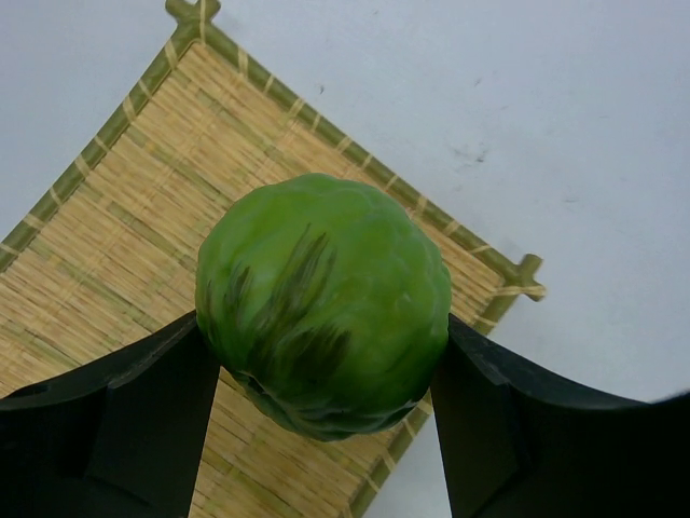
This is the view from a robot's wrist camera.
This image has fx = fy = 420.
the spot at (648, 231) camera depth (cm) = 25.1
the lumpy round green plastic fruit at (323, 313) depth estimate (cm) = 9.5
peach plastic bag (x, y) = No peach plastic bag in this image.
